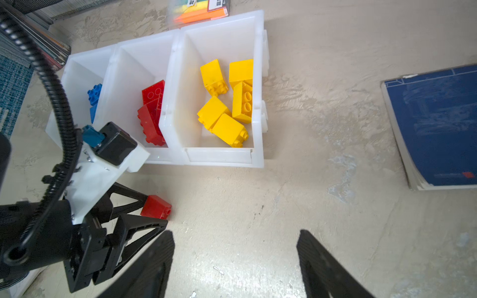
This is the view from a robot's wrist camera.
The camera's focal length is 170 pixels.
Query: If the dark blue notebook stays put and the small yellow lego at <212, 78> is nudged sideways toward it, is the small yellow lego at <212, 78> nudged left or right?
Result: right
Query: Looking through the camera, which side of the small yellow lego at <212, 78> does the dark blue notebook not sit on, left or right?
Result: left
